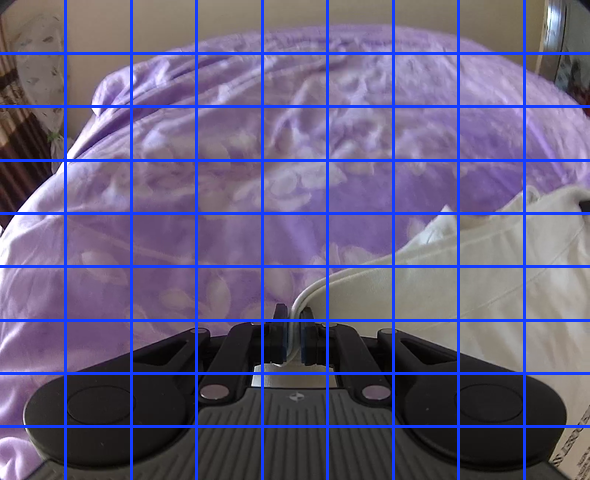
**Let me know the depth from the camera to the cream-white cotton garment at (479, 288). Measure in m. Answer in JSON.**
{"answer_m": 0.159}

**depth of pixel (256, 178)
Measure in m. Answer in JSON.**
{"answer_m": 0.241}

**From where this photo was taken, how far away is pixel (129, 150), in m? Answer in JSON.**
{"answer_m": 0.226}

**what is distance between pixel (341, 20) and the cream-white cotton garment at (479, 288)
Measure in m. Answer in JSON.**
{"answer_m": 1.739}

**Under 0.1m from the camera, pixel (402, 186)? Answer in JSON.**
{"answer": false}

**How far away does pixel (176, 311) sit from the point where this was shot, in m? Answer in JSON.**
{"answer_m": 0.160}

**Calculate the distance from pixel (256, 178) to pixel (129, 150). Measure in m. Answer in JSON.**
{"answer_m": 0.136}

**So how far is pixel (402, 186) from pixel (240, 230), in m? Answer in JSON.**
{"answer_m": 0.145}

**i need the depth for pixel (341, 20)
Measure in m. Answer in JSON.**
{"answer_m": 1.210}

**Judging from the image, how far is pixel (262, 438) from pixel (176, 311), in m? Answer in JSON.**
{"answer_m": 0.134}

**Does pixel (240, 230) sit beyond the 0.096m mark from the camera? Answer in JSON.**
{"answer": true}

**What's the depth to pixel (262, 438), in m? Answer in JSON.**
{"answer_m": 0.045}

